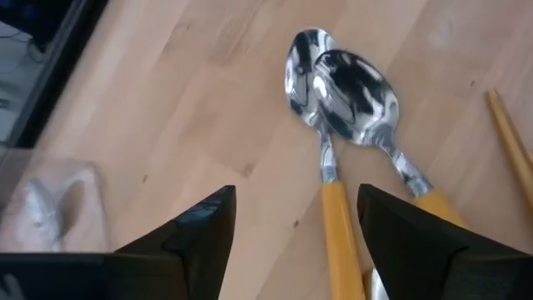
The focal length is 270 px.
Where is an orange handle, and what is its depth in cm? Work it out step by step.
Pixel: (343, 259)
Opposite edges: (326, 243), (354, 239)
Apparent span = √((354 - 326)² + (243 - 239)²) = 28 px
Actual span ≈ 1.6 cm
Distance from the camera = focal length · actual span / apparent span = 270 · 1.6 / 28 = 15.4 cm
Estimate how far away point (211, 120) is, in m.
0.21
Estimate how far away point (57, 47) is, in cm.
28.2
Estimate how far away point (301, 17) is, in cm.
19.5
